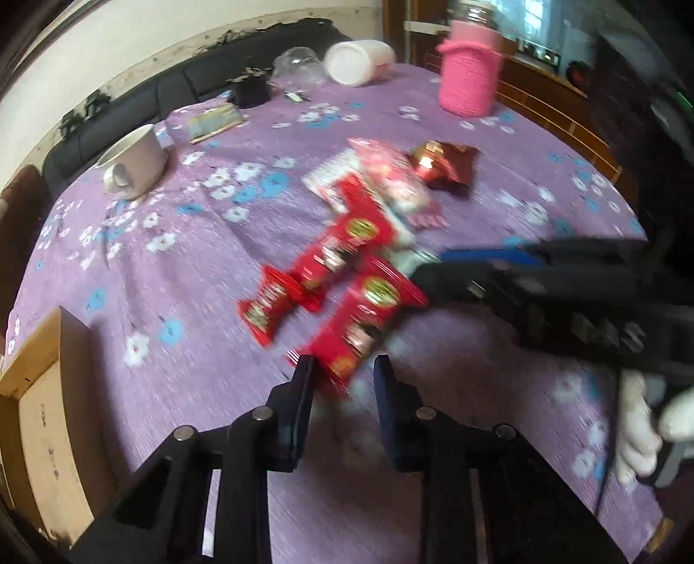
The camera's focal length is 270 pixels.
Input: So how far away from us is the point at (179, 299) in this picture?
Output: It's about 15.1 centimetres away.
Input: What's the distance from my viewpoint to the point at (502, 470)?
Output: About 5.0 centimetres.
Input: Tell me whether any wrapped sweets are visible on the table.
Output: Yes, there are several wrapped sweets on the table.
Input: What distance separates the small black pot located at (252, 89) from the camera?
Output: The depth is 30.5 centimetres.
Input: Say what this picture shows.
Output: A black gripper reaches toward red-wrapped sweets on a table with a purple flowered cloth, with a second black gripper at the right and a white mug, a cardboard box and other items around them.
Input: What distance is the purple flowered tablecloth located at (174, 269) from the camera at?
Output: Around 16.3 centimetres.
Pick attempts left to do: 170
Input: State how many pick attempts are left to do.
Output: There are 170 pick attempts left to do.
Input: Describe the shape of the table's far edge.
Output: The table's far edge is curved.
